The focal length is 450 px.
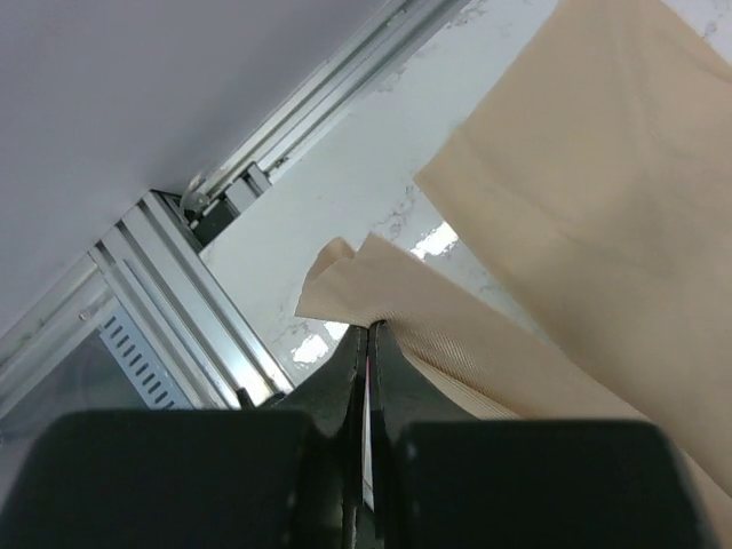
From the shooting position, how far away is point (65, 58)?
255 mm

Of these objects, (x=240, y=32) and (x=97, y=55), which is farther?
(x=240, y=32)

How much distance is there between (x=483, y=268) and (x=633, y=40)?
0.194m

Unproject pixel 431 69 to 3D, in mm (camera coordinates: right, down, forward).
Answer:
(46, -163, 351)

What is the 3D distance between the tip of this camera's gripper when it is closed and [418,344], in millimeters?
19

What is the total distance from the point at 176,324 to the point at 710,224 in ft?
1.412

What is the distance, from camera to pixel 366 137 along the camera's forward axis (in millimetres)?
363

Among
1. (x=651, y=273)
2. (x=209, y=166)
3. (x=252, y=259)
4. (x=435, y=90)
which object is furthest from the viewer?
(x=209, y=166)

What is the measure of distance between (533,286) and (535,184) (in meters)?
0.076

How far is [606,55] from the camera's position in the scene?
0.322 metres

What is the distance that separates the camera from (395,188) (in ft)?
1.178

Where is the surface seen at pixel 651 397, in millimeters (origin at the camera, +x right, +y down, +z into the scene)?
(198, 86, 315)

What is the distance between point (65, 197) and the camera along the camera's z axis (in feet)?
1.138

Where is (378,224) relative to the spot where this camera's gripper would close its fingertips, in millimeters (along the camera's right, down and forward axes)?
(6, -60, 214)

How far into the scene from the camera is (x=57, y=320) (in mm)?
429

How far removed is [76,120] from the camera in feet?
0.963

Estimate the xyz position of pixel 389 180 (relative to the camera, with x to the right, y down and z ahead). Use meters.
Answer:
(0.013, -0.077, 0.360)

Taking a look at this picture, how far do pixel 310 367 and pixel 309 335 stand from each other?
0.027 metres

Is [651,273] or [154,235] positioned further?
[154,235]

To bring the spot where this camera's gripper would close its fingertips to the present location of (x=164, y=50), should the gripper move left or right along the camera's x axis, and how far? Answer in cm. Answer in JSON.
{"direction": "left", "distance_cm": 13.6}

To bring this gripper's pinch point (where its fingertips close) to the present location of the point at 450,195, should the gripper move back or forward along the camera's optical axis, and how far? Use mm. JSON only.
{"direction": "forward", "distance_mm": 200}

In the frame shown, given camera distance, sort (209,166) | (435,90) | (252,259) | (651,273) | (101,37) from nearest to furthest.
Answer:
(101,37) < (651,273) < (435,90) < (252,259) < (209,166)

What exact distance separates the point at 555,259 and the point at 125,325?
0.379 meters

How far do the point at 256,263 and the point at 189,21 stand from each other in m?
0.185

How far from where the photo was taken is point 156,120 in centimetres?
34.1

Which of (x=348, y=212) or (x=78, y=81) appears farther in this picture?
(x=348, y=212)

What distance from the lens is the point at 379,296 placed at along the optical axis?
163 mm
